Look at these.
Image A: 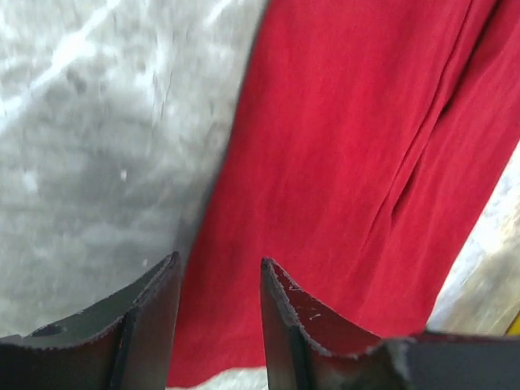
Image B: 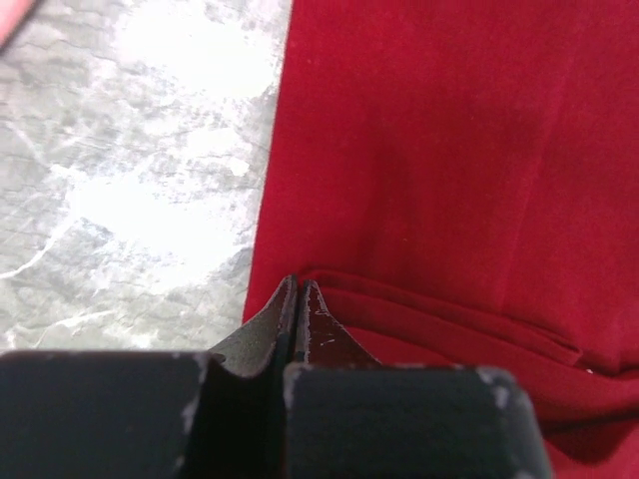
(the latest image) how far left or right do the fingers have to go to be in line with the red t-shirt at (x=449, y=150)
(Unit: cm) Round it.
Maybe 6 cm to the right.
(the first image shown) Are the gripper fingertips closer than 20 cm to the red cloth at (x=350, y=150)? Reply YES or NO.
YES
